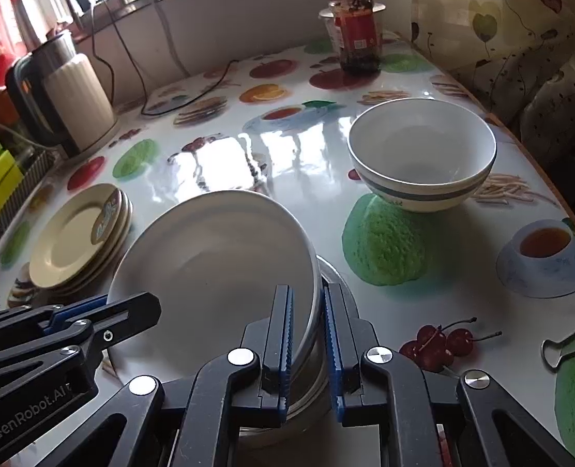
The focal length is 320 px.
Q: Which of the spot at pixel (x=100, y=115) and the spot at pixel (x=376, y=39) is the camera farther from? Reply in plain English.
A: The spot at pixel (x=100, y=115), I'd say.
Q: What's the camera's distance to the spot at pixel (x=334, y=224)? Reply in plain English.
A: That's 25.4 centimetres.
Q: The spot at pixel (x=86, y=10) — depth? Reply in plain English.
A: 50.8 centimetres.
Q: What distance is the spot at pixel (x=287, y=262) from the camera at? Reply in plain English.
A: 14.7 centimetres, roughly.
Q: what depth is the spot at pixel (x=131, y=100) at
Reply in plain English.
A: Maybe 65.0 centimetres.
